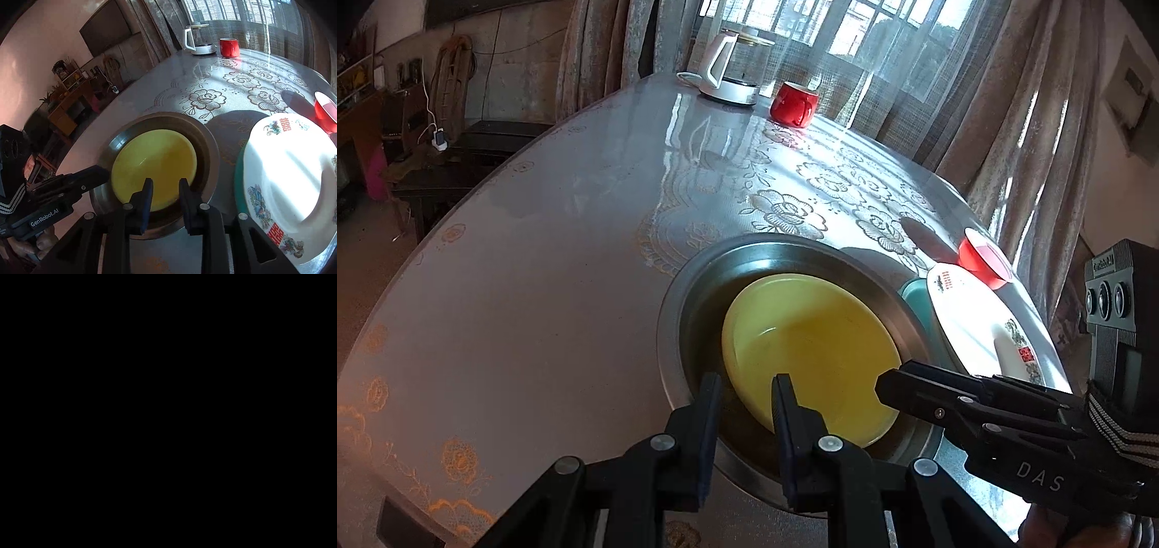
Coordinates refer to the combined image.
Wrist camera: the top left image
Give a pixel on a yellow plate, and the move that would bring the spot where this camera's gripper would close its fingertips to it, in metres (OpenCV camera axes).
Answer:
(155, 156), offset (-0.014, -0.024, 0.050)

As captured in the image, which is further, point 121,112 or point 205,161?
point 121,112

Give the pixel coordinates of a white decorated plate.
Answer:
(290, 168)

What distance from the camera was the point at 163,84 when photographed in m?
0.384

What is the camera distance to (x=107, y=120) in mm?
359

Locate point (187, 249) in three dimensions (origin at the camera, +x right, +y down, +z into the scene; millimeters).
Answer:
(26, 123, 120)

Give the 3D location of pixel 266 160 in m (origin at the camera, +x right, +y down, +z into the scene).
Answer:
(0.117, 0.015, 0.118)

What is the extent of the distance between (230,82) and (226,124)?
0.571 feet

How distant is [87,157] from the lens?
28.6 centimetres

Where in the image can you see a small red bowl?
(324,114)

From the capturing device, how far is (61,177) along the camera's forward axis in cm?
13.4

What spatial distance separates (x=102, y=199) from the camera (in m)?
0.150

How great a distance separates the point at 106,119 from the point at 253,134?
0.378 meters

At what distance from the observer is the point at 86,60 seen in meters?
1.661

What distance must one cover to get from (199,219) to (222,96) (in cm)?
27.3

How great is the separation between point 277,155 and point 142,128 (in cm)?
20.6

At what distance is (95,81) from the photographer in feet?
5.891

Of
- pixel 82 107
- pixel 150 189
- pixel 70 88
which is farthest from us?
pixel 82 107

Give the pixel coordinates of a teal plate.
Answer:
(239, 179)

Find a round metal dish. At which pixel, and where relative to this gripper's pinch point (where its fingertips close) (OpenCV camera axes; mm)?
(211,143), offset (49, -41, 9)

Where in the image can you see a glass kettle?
[200, 42]

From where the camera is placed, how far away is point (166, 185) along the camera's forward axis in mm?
148

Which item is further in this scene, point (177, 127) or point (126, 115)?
point (126, 115)
